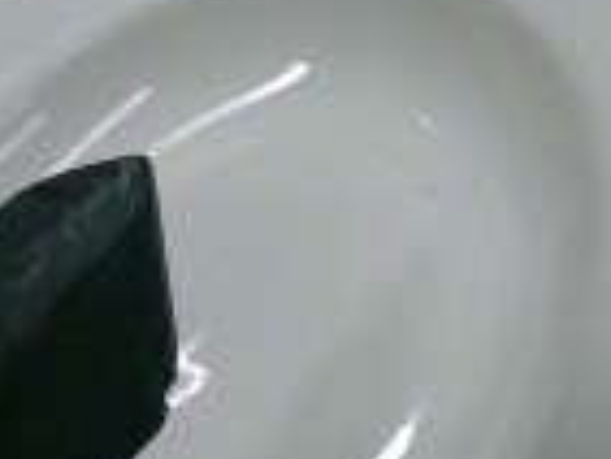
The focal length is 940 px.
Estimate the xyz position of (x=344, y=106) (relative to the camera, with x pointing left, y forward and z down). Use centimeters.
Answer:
(-0.9, 19.2, -2.5)

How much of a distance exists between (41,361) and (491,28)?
10.8cm

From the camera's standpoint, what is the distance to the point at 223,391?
170 millimetres

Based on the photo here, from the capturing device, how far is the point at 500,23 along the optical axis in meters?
0.16

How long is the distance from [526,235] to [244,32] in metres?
0.09

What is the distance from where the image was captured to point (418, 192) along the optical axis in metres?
0.17

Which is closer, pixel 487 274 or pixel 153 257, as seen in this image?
pixel 153 257

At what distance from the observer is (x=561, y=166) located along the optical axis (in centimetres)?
14.3

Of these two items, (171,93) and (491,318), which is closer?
(491,318)

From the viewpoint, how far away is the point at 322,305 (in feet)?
0.56

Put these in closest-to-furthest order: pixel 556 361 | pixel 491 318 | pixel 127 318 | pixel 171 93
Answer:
1. pixel 127 318
2. pixel 556 361
3. pixel 491 318
4. pixel 171 93

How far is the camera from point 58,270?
8.6 cm

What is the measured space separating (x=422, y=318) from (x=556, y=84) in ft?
0.14

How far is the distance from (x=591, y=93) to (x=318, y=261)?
0.06 metres

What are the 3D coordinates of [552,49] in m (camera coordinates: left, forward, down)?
(-0.040, 0.148, -0.029)

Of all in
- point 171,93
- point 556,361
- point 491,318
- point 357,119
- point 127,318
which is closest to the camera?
point 127,318

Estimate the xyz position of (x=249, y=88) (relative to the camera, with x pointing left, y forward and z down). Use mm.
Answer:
(11, 207, -30)

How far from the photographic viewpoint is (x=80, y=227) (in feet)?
0.30

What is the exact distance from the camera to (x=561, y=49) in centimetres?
14.5

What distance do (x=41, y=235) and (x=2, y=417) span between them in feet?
0.06

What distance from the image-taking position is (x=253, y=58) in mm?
207

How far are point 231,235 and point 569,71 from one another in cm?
7.9

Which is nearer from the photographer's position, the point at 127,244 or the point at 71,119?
the point at 127,244
